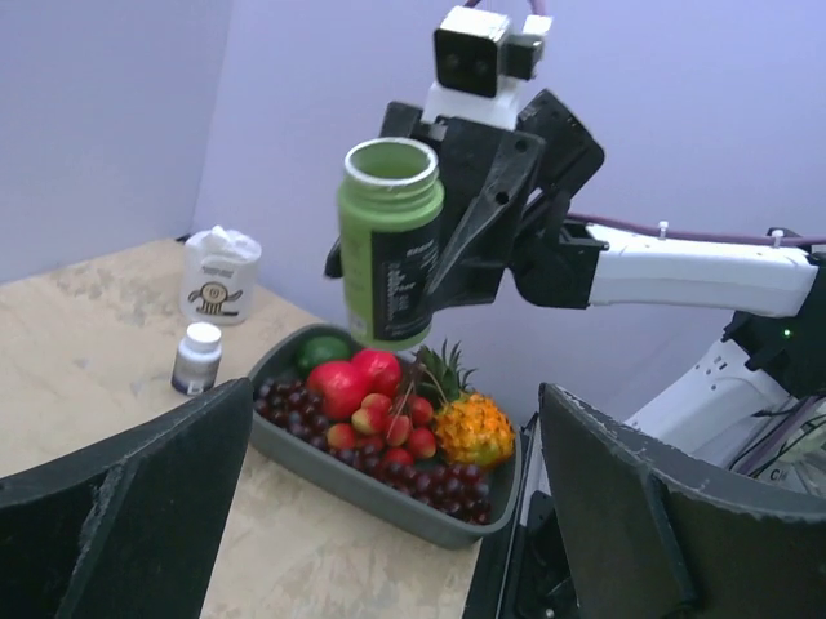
* **gripper tip distance to the green pill bottle at pixel (391, 192):** 10 centimetres
